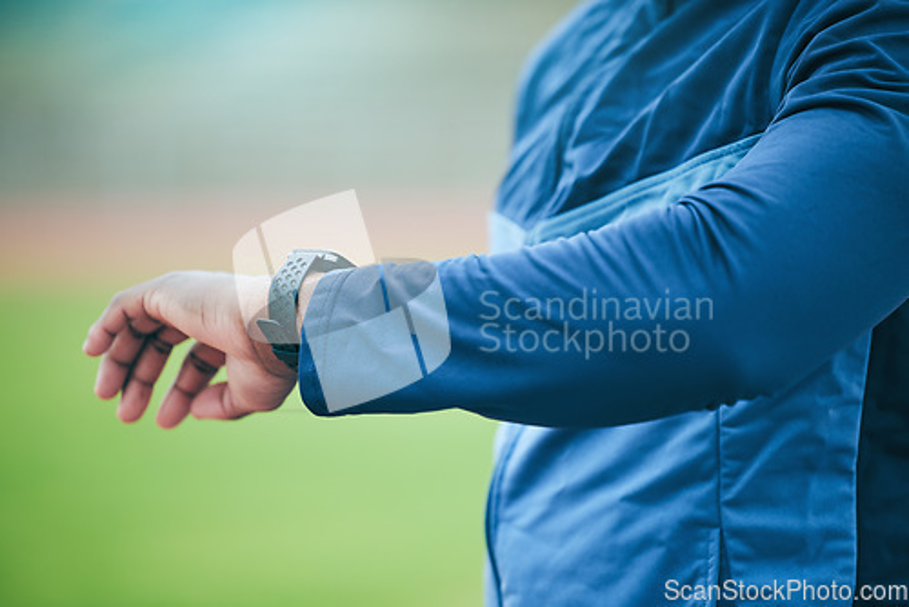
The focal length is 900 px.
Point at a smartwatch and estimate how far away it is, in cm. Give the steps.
Location: (289, 300)
Edge pixels: (273, 351), (313, 249)
Size in the image = sqrt((313 - 273)^2 + (351 - 249)^2) = 110 px
True size: about 7.0 cm
Depth = focal length * true size / size in the image = 900 * 7.0 / 110 = 57.3 cm
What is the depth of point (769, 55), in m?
0.600
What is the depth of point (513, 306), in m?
0.511
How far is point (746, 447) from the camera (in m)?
0.605
